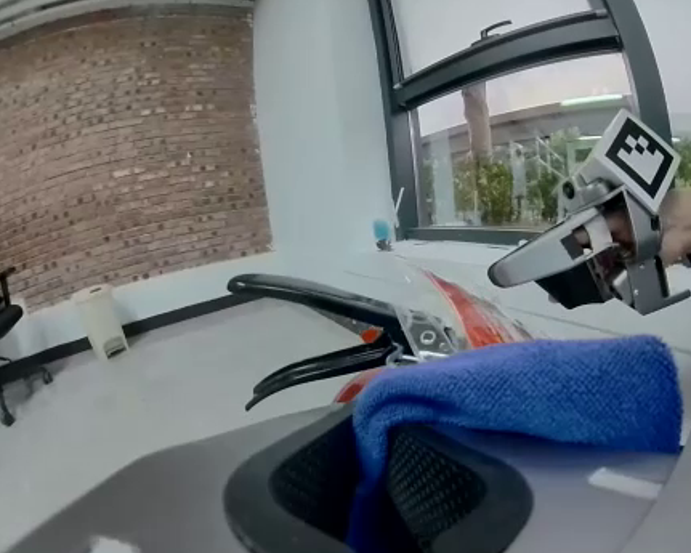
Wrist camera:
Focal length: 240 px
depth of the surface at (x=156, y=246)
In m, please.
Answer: 1.449 meters
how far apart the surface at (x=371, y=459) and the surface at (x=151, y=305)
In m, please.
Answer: 1.916 meters
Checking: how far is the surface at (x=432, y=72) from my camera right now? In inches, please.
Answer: 29.5 inches
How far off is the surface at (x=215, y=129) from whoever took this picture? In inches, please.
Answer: 60.2 inches
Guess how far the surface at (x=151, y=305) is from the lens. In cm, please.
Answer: 144.1 centimeters
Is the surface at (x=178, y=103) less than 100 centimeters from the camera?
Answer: no
